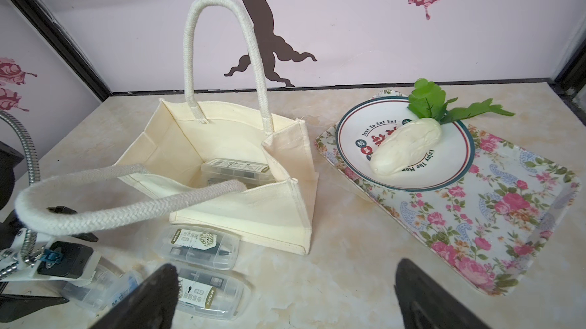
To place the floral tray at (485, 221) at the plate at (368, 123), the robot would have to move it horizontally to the left in the image.
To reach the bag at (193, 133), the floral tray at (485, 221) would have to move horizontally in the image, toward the left.
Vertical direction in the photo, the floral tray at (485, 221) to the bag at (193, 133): up.
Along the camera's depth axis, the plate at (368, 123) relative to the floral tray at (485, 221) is farther.
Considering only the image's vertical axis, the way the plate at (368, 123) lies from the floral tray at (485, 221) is up.
